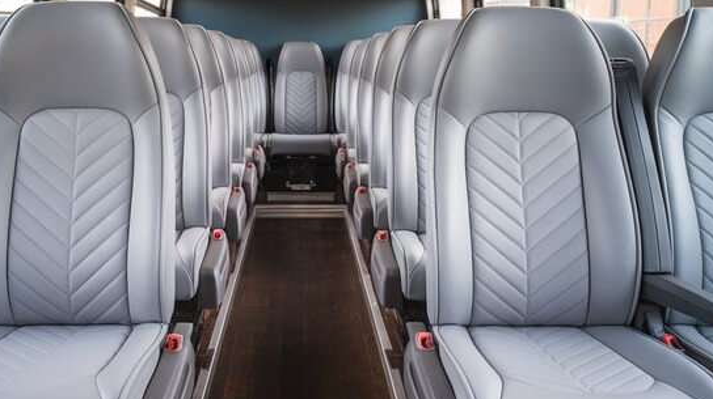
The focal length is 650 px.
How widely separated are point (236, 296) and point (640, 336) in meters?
2.39

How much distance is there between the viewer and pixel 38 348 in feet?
5.17

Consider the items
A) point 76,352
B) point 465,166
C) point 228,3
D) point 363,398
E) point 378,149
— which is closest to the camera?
point 76,352

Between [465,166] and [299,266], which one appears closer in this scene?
[465,166]

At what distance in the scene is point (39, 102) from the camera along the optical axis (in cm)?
172

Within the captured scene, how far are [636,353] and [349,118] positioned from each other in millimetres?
4202

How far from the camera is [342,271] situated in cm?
424

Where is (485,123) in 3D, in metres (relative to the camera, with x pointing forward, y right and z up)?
(1.87, 0.36, 0.22)

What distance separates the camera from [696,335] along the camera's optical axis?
6.17 ft

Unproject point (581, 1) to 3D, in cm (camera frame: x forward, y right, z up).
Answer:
(531, 177, 157)

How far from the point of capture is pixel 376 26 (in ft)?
33.7

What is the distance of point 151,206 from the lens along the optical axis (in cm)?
171

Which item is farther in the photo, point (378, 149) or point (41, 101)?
point (378, 149)

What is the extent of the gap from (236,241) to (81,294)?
4.92ft

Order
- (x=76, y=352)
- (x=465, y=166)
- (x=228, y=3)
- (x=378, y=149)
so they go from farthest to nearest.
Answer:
(x=228, y=3)
(x=378, y=149)
(x=465, y=166)
(x=76, y=352)

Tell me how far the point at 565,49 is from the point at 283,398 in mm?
1654

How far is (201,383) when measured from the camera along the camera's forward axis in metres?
2.41

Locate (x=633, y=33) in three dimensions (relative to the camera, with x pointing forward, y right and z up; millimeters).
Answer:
(2873, 1177, 712)

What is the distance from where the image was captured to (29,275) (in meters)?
1.68

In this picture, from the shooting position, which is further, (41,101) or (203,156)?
(203,156)

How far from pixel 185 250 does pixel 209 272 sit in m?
0.12

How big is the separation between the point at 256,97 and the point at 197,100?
12.0ft

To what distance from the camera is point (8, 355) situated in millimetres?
1525
